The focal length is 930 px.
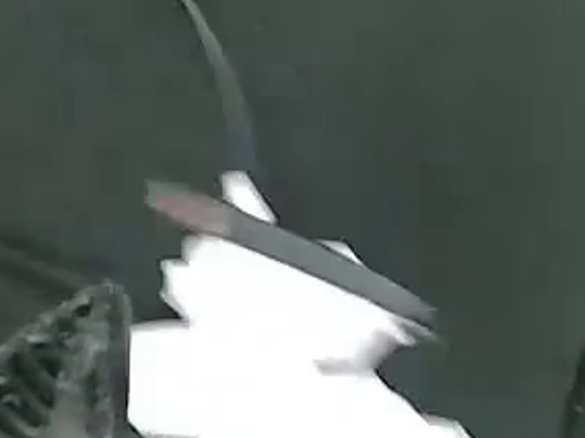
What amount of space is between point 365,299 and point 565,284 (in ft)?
0.257

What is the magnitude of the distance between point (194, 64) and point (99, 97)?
0.030 meters

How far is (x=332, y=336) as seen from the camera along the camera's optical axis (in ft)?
0.943

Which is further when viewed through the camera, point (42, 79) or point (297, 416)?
point (297, 416)

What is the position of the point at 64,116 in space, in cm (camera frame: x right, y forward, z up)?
(-6.3, 25.5, 2.9)

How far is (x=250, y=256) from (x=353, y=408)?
5.8 cm

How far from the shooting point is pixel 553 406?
1.051 ft

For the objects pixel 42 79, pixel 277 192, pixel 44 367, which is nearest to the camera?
pixel 44 367

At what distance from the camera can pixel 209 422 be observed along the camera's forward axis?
0.272 m

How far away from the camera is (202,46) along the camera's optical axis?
272 mm

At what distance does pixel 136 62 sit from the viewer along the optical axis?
0.263 m

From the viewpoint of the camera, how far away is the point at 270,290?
27.9cm

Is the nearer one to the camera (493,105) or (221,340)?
(221,340)

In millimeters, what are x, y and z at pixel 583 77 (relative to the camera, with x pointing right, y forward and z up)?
(99, 327, 49)

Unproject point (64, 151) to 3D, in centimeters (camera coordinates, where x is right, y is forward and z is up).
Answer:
(-6.3, 25.5, 1.9)

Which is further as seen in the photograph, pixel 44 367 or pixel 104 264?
pixel 104 264

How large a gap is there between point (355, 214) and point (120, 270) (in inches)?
3.02

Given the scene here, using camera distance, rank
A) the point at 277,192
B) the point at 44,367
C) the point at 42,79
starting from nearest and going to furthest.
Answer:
the point at 44,367, the point at 42,79, the point at 277,192

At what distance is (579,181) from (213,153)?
0.132 meters

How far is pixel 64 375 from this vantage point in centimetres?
10.8

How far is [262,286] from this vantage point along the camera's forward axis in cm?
27.9

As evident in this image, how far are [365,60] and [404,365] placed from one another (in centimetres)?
9.6

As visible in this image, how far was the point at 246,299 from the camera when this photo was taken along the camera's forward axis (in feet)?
0.907
